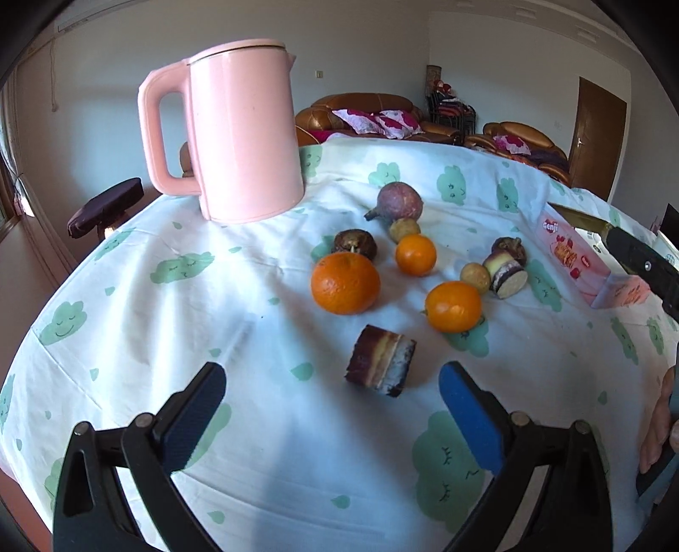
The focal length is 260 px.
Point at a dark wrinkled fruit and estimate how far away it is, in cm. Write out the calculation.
Location: (354, 240)
Edge pixels: (334, 238), (377, 247)
Size in the image = sqrt((377 - 334)**2 + (247 - 238)**2) = 44 px
Real size ~ 3.7 cm
Depth = focal length * real size / size in the image = 260 * 3.7 / 44 = 21.9 cm
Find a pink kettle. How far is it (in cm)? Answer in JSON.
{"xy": [234, 87], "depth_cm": 18.5}
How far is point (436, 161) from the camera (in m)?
0.32
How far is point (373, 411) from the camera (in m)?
0.13
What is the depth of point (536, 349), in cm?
14.4
